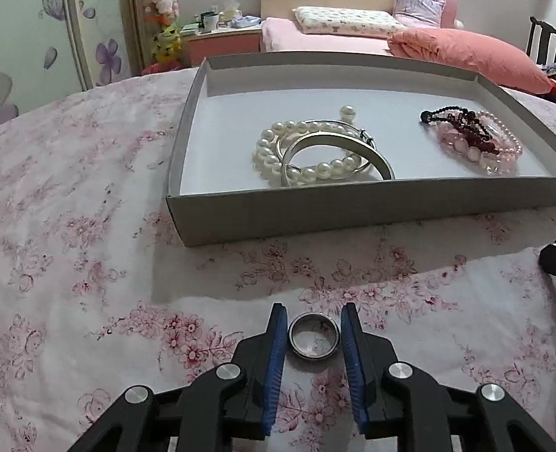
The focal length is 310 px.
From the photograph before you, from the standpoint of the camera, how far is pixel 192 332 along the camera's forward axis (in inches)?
4.88

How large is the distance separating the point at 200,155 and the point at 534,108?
0.482m

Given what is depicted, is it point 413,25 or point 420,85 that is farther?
point 413,25

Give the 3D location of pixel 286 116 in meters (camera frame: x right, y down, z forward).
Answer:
(0.005, -0.091, 0.241)

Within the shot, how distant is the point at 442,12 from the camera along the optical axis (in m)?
1.645

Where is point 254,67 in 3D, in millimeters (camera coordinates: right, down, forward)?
(-27, -157, 275)

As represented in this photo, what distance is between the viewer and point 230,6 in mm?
1650

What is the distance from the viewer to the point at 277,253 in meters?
0.152

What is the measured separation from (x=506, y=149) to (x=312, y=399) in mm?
252

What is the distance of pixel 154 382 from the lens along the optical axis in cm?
10.8

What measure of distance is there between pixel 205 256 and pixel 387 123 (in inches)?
7.28

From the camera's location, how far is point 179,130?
0.170m

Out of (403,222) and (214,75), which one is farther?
(214,75)

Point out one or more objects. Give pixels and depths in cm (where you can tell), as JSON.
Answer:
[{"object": "pink floral cloth", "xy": [67, 287], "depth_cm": 13.8}, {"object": "nightstand", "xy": [221, 36], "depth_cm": 156.9}, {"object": "silver ring", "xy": [313, 336]}, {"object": "grey tray", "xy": [364, 212], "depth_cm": 15.0}]

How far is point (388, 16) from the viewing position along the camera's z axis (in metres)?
1.608

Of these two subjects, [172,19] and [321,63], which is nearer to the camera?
[321,63]

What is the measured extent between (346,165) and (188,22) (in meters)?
2.142

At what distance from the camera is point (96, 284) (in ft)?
0.458
